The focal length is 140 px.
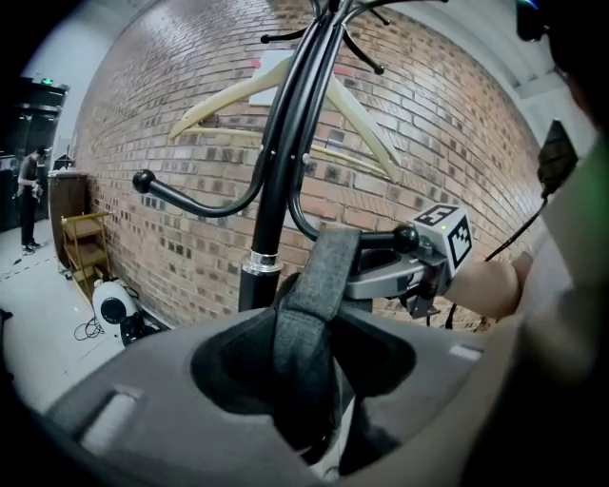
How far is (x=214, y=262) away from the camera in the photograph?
0.535m

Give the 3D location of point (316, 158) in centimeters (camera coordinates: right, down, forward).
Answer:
(3.6, -26.7, 42.0)

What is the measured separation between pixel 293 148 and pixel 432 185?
0.573m

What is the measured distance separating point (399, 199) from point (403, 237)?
1.478 feet

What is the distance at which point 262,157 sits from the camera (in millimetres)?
128

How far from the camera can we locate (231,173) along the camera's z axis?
44.7 centimetres

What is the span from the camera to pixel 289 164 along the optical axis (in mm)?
132

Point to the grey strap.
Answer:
(313, 295)

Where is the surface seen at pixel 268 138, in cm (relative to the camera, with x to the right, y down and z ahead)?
(-3.6, -10.4, 12.3)

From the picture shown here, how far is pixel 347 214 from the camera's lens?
0.458 meters

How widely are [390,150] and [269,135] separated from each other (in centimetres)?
23.9

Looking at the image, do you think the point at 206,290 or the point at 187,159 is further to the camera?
the point at 206,290

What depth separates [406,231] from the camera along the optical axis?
90 mm

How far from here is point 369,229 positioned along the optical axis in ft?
1.530

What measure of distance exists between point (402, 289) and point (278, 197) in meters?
0.174

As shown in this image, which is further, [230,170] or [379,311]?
[379,311]

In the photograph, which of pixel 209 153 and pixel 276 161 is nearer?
pixel 276 161

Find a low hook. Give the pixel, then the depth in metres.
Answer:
(385, 238), 0.097 metres

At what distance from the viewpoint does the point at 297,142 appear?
0.128 metres
